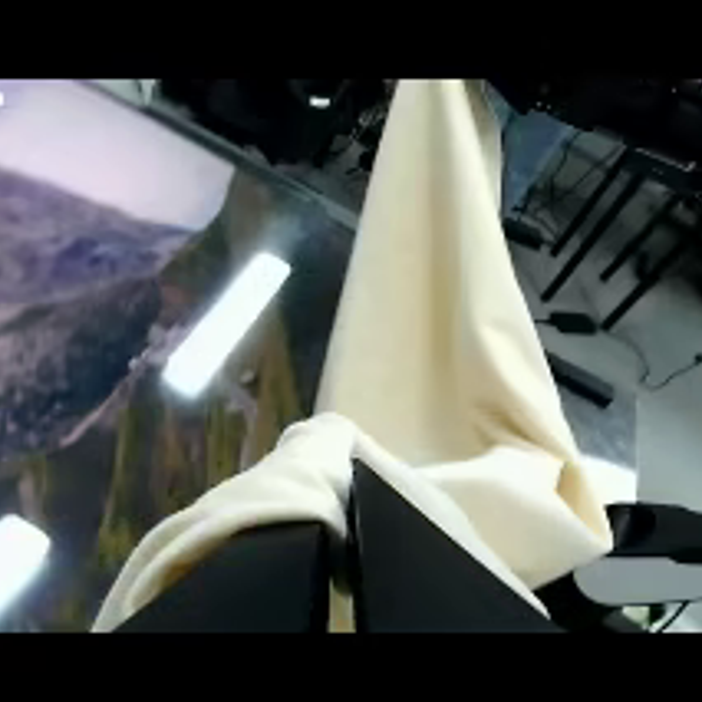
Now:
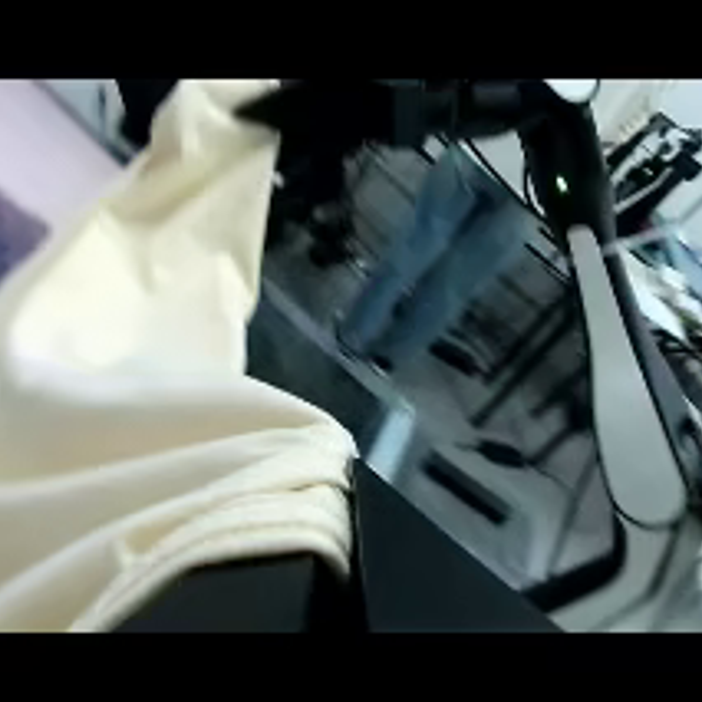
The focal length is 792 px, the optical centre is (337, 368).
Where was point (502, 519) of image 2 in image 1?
[608, 402]
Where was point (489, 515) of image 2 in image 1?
[595, 400]
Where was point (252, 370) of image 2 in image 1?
hidden
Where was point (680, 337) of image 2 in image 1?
out of view
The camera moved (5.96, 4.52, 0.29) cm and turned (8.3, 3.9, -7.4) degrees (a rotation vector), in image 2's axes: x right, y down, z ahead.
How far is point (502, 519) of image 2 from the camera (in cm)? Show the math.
In image 1: (608, 402)
Lens distortion: small
With the camera's turn undone = (608, 402) rotated by (-8.3, -3.9, 7.4) degrees = (540, 548)
Disparity in x = 540 − 502 = 38 px
Pixels from centre = 540 − 337 = 203 px
Depth = (focal length × move right − pixels from centre × move ahead) / disparity = (792 × 5.96 − 203 × 0.29) / 38 = (4720.32 − 58.87) / 38 = 4661.45 / 38 = 122.7 cm
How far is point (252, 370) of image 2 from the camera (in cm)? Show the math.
In image 1: hidden, so can't triangulate
Depth by eye ≈ 109.3 cm
